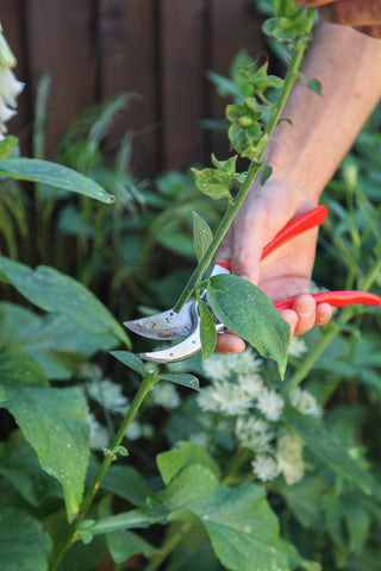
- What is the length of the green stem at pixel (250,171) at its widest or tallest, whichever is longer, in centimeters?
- ~19.5 centimeters
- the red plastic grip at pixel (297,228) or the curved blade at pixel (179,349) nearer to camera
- The curved blade
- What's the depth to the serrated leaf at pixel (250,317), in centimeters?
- ~61.0 centimeters
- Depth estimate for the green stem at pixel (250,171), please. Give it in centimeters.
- ~60.3 centimeters
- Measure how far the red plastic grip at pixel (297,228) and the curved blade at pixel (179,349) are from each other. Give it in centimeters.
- ~16.7 centimeters
